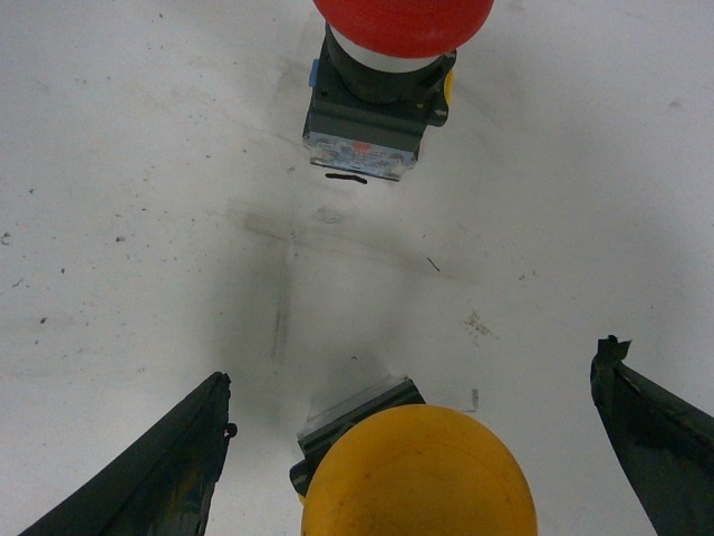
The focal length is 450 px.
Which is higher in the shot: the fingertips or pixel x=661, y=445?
the fingertips
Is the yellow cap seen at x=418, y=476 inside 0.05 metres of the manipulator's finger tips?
yes
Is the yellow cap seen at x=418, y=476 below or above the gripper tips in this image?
below
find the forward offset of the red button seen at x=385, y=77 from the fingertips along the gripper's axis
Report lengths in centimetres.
3.4
